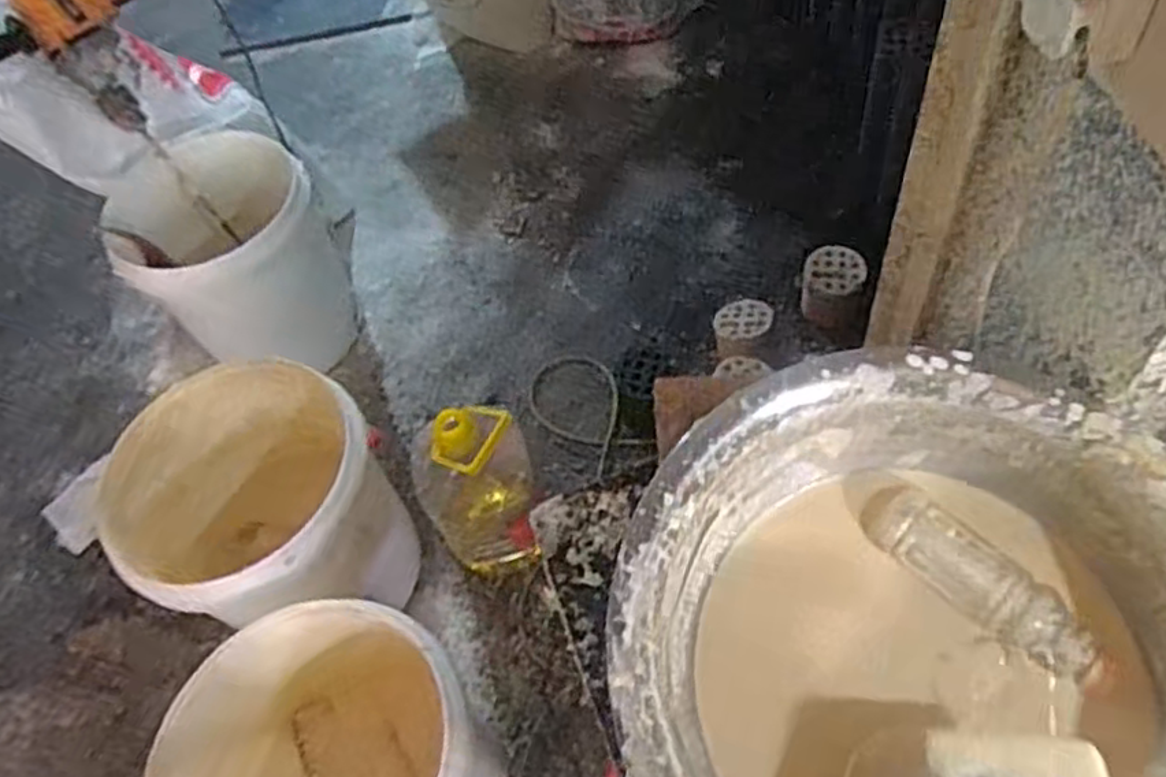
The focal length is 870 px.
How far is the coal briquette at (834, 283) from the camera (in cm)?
147.4
